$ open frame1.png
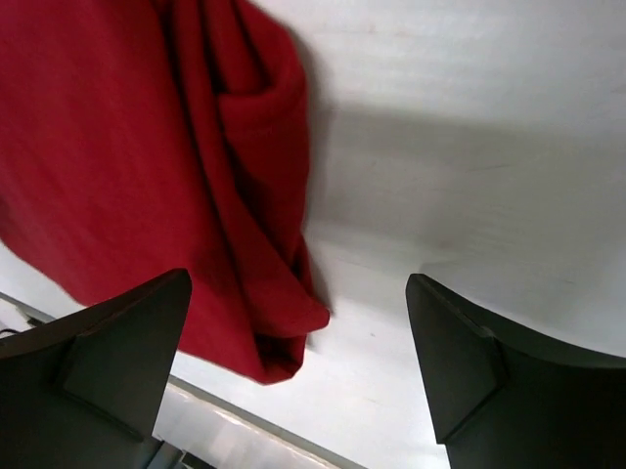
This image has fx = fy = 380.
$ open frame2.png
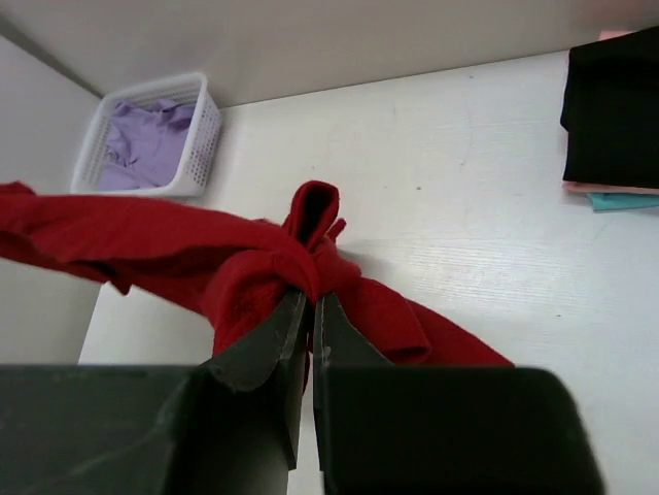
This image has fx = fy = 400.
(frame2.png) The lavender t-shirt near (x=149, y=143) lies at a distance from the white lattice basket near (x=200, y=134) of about 20.6 centimetres.
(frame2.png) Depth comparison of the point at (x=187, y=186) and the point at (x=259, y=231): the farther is the point at (x=187, y=186).
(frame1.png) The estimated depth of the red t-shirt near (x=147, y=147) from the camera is 14.1 centimetres.
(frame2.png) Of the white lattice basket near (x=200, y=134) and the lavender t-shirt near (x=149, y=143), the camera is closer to the white lattice basket.
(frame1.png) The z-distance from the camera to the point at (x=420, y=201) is 13.1 centimetres.
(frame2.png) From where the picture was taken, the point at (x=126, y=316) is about 85.6 centimetres away.
